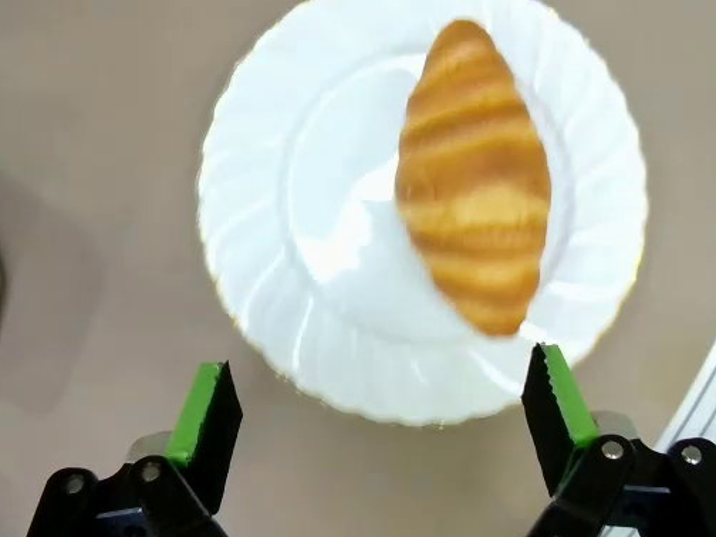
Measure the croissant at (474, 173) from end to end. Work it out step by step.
Actual span: about 12.8 cm
Opposite edges: (459, 311), (489, 37)
Span in pixels = sqrt((489 - 459)^2 + (311 - 37)^2) = 276 px
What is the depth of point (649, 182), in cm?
24.4
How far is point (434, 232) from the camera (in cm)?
22.0
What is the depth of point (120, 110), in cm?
26.3
